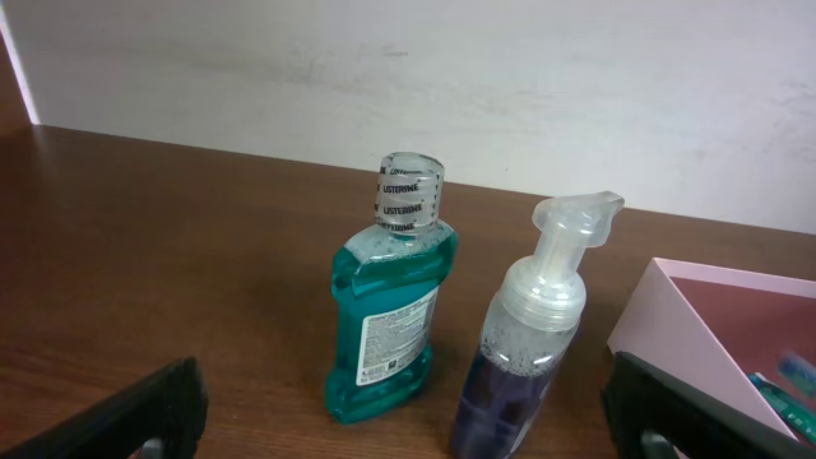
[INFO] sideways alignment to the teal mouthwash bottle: Left by 0.008 m
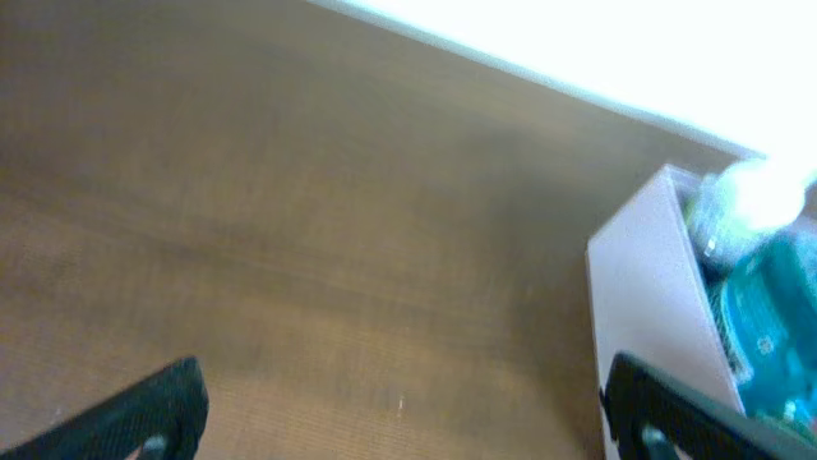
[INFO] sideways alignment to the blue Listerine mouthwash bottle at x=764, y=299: Right by 0.171 m
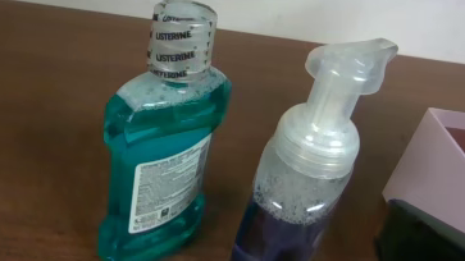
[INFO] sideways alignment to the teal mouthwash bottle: Left by 0.008 m
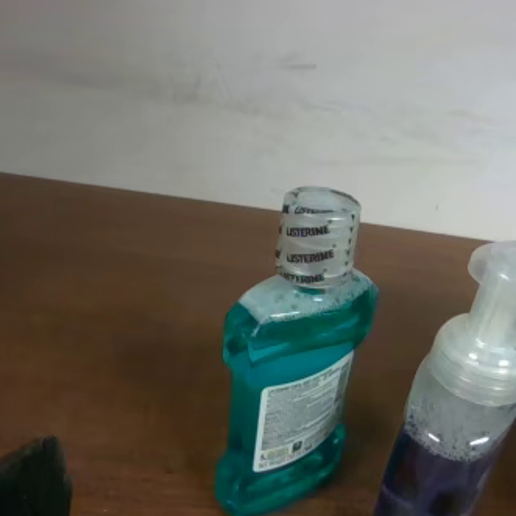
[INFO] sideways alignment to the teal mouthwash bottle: Left by 0.008 m
